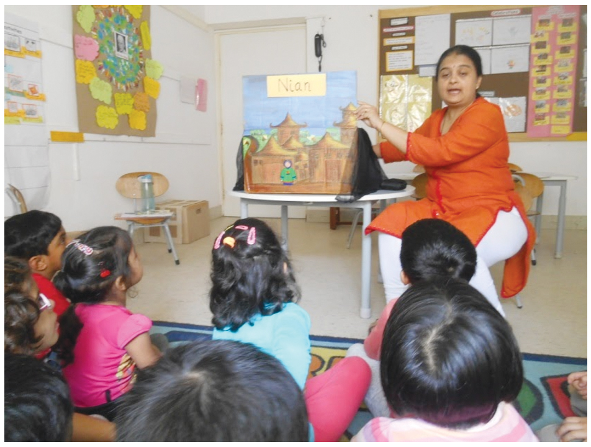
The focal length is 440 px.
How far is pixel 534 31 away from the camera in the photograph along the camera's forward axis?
3998 millimetres

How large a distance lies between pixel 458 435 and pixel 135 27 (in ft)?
12.4

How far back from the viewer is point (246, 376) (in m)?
0.52

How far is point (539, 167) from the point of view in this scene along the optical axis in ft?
13.8

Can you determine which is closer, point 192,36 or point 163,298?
point 163,298

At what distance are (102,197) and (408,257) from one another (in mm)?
2737

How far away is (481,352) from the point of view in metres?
0.63

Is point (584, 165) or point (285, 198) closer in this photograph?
point (285, 198)

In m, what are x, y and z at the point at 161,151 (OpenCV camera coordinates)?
(-1.23, -0.66, 4.01)

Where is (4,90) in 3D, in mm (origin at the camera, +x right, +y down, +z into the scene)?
(-1601, -730, 2406)

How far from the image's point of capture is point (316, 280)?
8.70ft

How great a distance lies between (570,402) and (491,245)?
0.59 m

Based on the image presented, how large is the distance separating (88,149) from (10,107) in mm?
686

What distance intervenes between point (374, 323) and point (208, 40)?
4.11 metres

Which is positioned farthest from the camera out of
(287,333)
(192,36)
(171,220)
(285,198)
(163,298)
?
(192,36)

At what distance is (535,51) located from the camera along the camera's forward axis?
4.01 metres

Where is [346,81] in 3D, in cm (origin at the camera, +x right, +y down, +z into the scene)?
(22, -61, 186)

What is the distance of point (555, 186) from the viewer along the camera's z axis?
4223mm

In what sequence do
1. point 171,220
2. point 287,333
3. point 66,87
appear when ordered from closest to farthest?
1. point 287,333
2. point 66,87
3. point 171,220

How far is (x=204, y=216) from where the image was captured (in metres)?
3.99

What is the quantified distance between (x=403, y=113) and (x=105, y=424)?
13.1ft

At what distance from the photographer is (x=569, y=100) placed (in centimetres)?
398

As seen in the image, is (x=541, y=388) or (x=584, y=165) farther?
(x=584, y=165)
